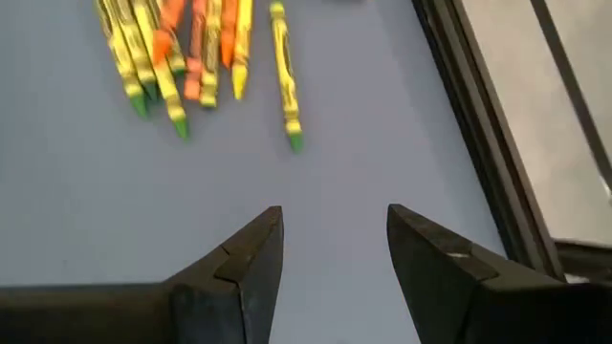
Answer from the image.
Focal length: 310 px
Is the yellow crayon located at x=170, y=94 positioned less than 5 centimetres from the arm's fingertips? No.
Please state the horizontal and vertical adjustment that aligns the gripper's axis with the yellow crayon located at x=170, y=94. Left 8.2 centimetres; up 3.6 centimetres.
